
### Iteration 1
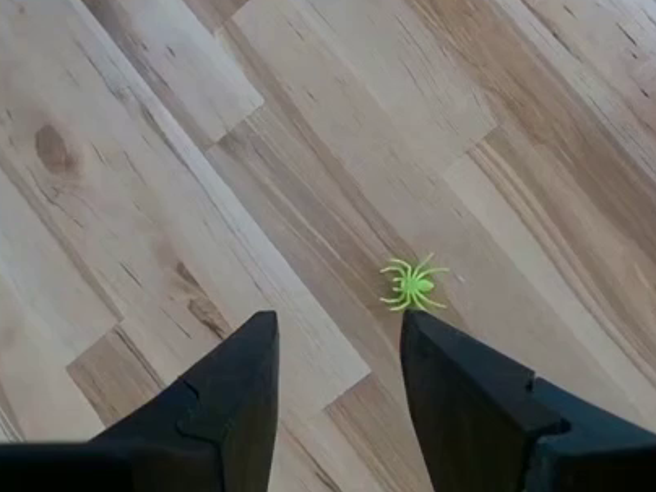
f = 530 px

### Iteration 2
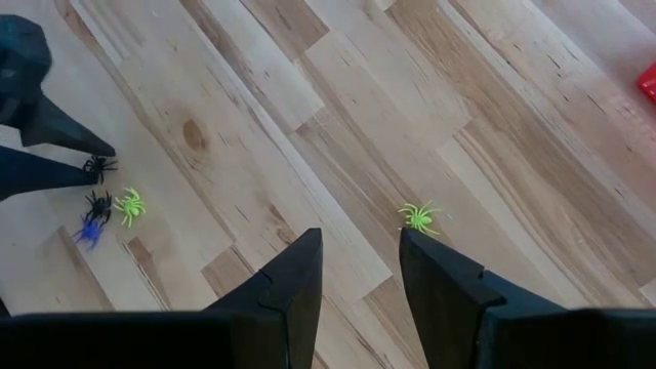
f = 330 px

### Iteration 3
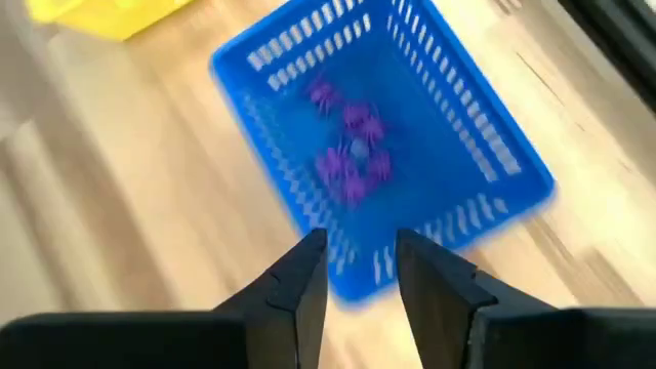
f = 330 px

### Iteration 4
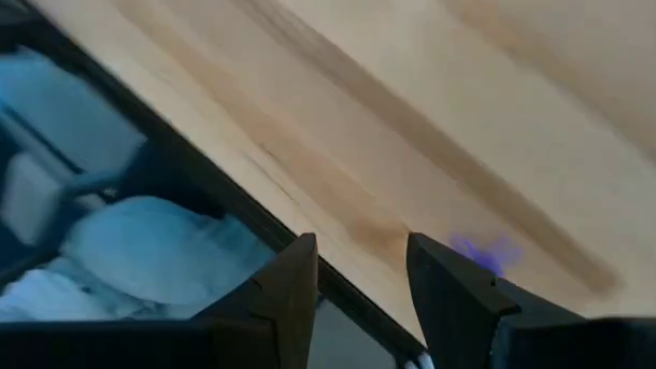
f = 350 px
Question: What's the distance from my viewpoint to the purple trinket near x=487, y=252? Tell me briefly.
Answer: From the lens, the purple trinket near x=487, y=252 is about 15.1 cm away.

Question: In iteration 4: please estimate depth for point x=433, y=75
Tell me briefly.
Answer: Point x=433, y=75 has a depth from the camera of 13.2 cm.

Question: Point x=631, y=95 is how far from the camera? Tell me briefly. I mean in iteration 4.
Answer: The z-distance from the camera to point x=631, y=95 is 10.9 cm.

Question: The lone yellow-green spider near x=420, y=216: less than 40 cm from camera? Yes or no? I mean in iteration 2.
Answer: yes

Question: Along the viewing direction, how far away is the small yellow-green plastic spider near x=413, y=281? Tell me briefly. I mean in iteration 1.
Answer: The small yellow-green plastic spider near x=413, y=281 appears at a camera distance of 26.9 cm.

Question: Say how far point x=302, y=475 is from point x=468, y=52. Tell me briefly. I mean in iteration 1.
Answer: As the crow flies, point x=302, y=475 to point x=468, y=52 is 23.1 cm.

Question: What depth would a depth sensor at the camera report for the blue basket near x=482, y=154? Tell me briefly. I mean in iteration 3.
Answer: The estimated depth of the blue basket near x=482, y=154 from the camera is 18.4 cm.

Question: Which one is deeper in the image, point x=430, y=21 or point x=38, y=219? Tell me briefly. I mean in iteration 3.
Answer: Between point x=38, y=219 and point x=430, y=21, the object deeper in the scene is point x=38, y=219.

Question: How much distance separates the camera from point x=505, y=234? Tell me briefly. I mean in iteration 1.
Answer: The z-distance from the camera to point x=505, y=234 is 26.7 cm.

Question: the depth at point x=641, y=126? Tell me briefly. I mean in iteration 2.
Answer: The camera is separated from point x=641, y=126 by 24.6 cm.

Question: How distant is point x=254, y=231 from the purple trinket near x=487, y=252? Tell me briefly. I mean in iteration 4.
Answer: The real-world distance between the purple trinket near x=487, y=252 and point x=254, y=231 is approximately 12.6 cm.

